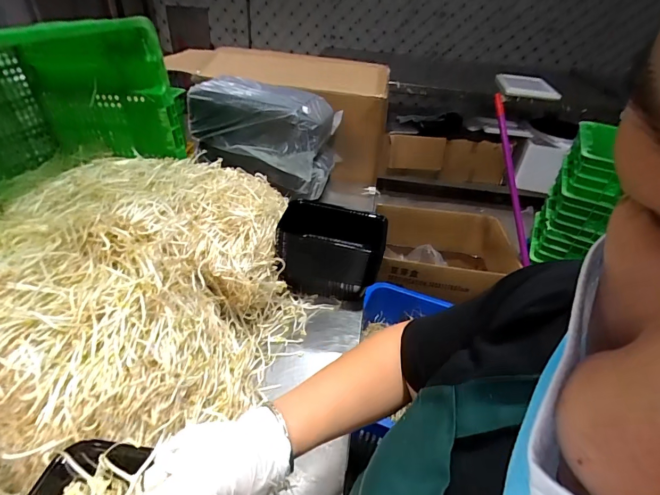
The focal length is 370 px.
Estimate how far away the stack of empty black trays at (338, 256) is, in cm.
66.8
